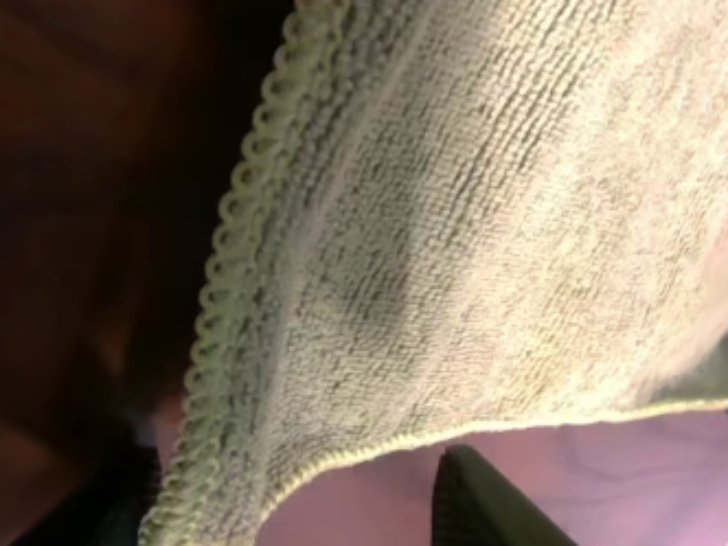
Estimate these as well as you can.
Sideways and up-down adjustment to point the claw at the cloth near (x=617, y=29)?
You'd go 5.2 centimeters right and 5.1 centimeters up.
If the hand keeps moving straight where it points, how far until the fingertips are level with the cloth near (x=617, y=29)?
Close to 4.1 centimeters.
